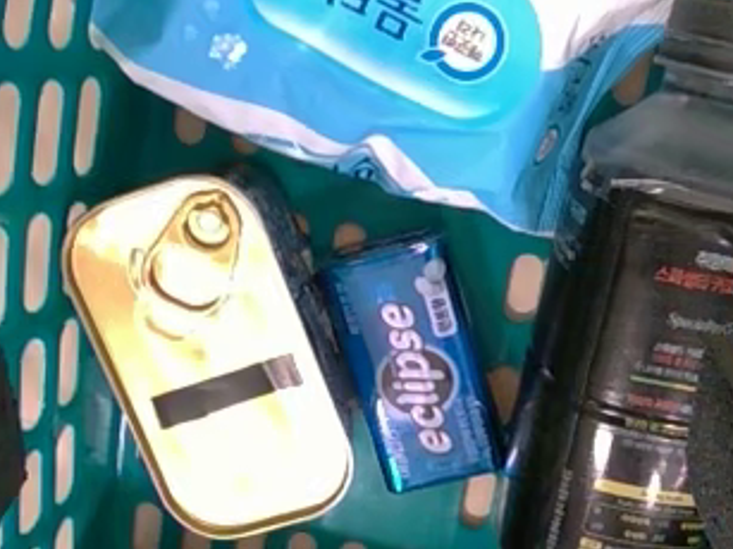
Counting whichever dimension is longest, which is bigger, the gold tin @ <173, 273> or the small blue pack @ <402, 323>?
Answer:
the gold tin
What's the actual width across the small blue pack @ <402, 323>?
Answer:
3.6 centimetres
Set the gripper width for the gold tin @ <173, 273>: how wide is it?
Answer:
5.6 centimetres
